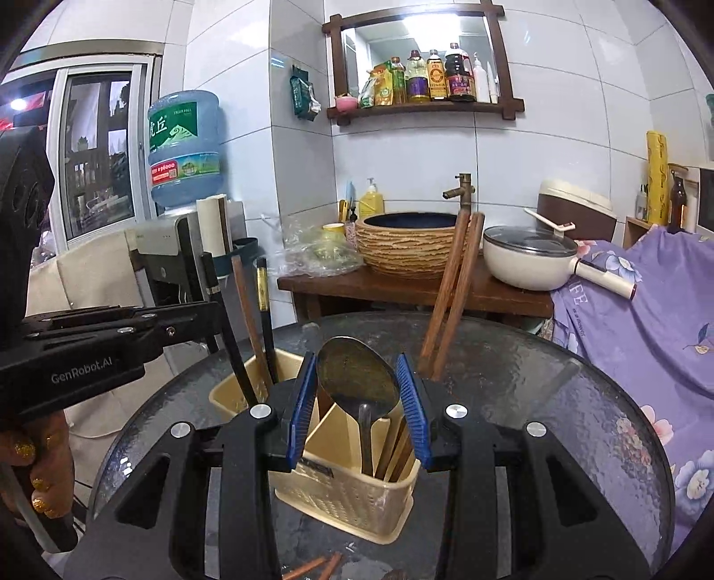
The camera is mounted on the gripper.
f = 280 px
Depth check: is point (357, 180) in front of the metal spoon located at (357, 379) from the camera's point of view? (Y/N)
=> N
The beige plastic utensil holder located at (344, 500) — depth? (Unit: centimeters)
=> 13.7
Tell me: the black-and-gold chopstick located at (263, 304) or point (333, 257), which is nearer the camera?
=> black-and-gold chopstick located at (263, 304)
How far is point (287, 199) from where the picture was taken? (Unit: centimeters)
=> 84.4
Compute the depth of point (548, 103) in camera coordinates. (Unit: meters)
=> 0.662
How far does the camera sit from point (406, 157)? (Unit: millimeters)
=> 977
